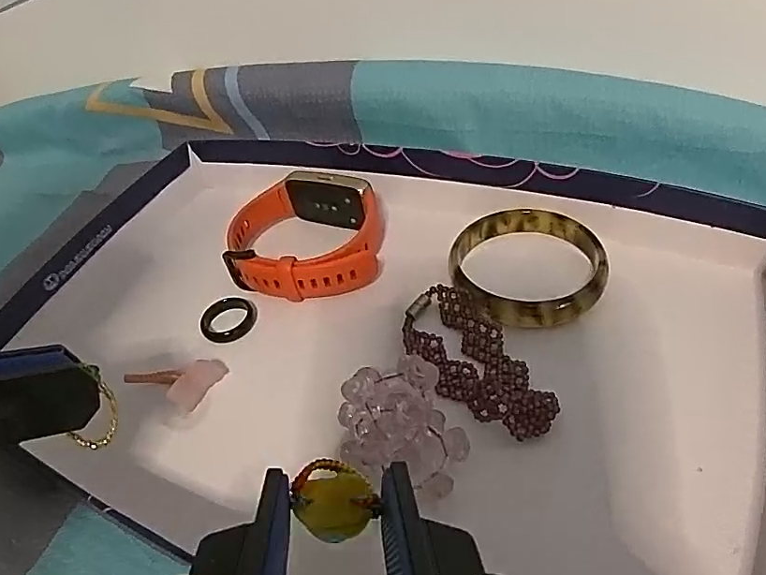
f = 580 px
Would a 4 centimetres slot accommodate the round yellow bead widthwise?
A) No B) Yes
B)
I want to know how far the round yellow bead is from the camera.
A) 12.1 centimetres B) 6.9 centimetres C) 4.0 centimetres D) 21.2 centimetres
A)
